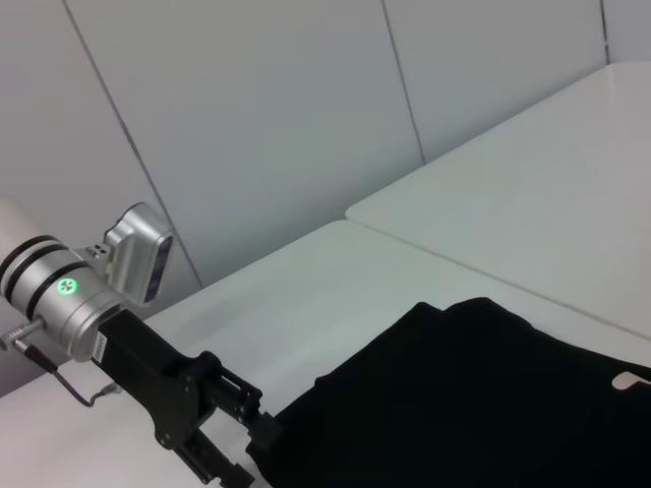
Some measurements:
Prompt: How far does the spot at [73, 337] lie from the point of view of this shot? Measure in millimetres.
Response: 461

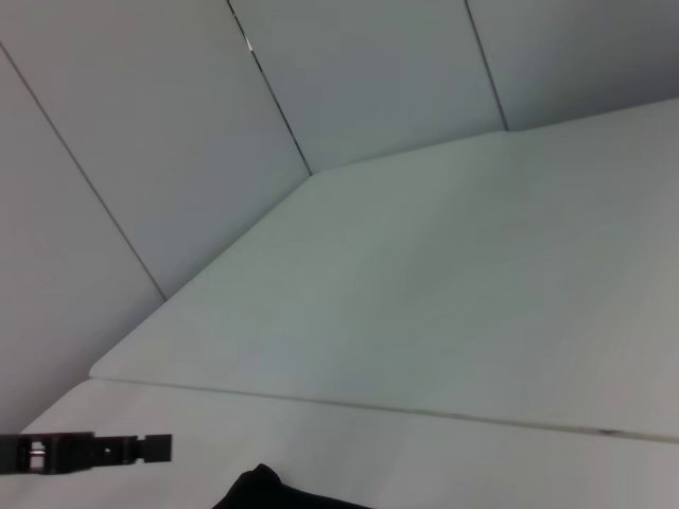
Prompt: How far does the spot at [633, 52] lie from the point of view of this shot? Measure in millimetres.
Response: 822

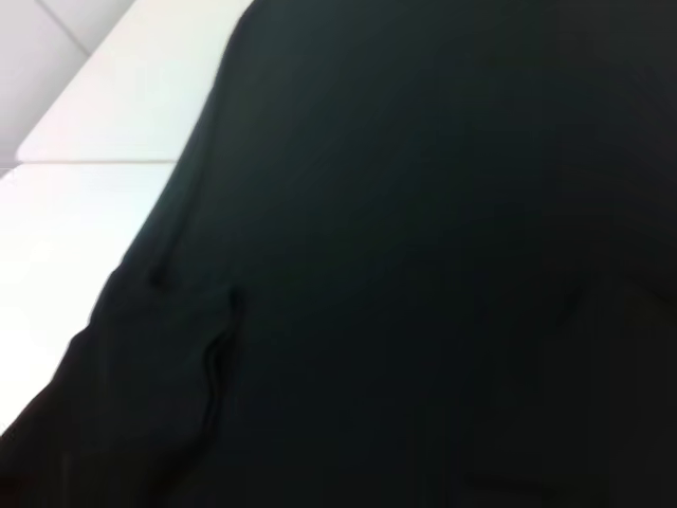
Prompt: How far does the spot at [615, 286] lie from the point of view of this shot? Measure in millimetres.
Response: 289

